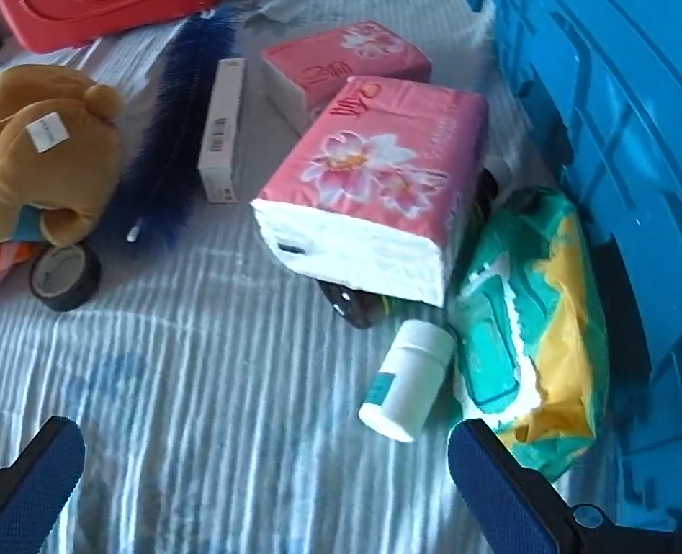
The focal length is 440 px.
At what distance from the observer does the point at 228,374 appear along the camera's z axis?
0.795ft

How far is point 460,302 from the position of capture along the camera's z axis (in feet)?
0.740

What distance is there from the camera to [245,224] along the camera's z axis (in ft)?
0.958

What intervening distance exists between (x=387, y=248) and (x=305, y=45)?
0.229m

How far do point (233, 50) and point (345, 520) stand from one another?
1.323 feet

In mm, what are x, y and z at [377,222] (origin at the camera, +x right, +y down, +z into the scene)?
(14, -20, 167)

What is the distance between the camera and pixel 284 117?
13.44 inches

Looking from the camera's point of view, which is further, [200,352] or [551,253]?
[200,352]

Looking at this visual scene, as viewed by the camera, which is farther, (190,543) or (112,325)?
(112,325)

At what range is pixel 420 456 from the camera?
0.722 ft

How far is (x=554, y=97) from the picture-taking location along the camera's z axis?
7.53 inches

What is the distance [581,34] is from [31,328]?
369 mm

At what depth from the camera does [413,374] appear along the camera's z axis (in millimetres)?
213

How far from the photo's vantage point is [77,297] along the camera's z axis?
25.9cm

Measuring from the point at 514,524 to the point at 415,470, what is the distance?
5.81 inches

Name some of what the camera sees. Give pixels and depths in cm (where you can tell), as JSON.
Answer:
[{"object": "dark bottle", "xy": [351, 301], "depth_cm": 23.6}, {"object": "white bottle", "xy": [409, 380], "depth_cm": 21.1}, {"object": "blue feather brush", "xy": [181, 117], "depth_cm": 30.8}, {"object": "blue crate", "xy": [672, 88]}, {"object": "slim white box", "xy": [223, 132], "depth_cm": 28.5}, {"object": "tape roll", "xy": [65, 269], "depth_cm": 26.3}]

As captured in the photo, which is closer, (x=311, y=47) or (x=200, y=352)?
(x=200, y=352)

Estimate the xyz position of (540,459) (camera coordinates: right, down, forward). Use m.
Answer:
(0.073, 0.063, 0.137)
